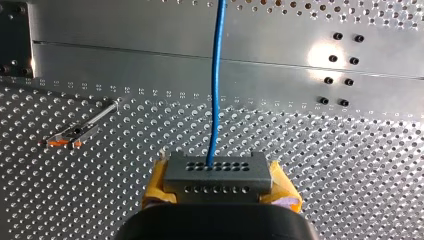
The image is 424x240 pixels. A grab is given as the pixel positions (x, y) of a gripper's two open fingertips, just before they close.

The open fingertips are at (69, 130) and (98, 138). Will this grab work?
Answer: No

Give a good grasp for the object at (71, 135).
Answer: [[46, 131], [98, 137]]

